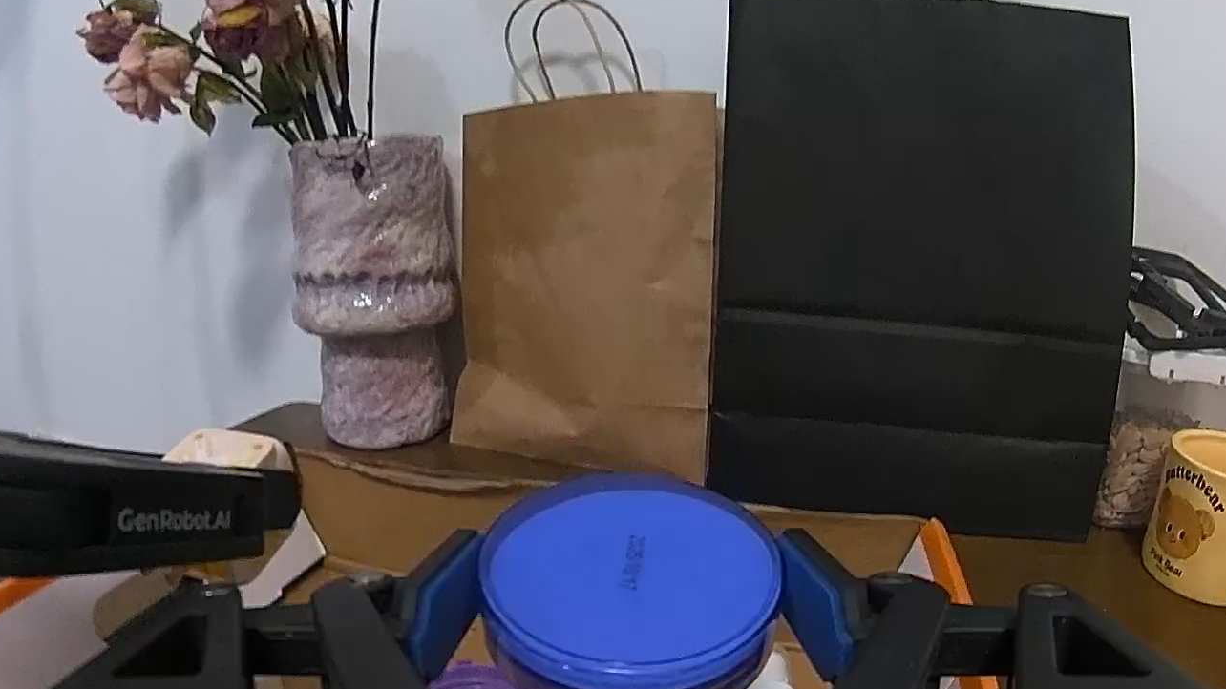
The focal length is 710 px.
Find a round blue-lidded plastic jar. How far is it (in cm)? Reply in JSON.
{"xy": [626, 595], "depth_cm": 12.2}
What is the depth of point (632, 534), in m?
0.137
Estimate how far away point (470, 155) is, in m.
0.538
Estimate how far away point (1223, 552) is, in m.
0.283
